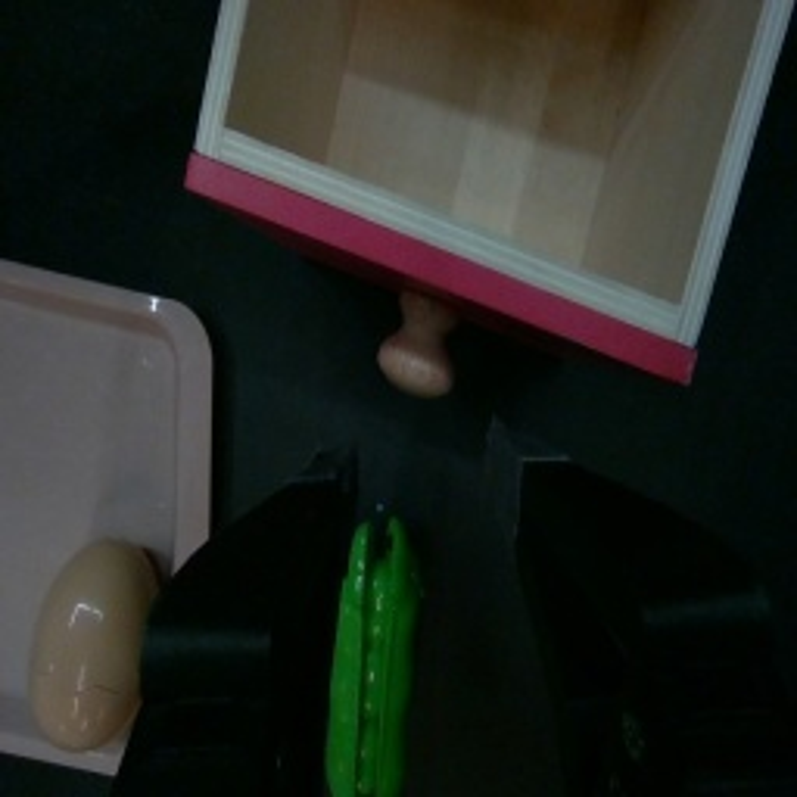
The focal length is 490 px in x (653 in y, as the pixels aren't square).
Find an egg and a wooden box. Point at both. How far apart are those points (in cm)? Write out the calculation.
Egg: pixel (91, 617), depth: about 18.3 cm
Wooden box: pixel (571, 169), depth: about 21.4 cm
Offset across the image: about 23.6 cm
Depth offset = 21.4 - 18.3 = 3.1 cm
Distance = sqrt(offset across the image^2 + depth offset^2) = sqrt(23.6^2 + 3.1^2) = 23.8 cm
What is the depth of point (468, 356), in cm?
21.4
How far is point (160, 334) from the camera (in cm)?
21.4
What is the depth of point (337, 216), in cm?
12.9
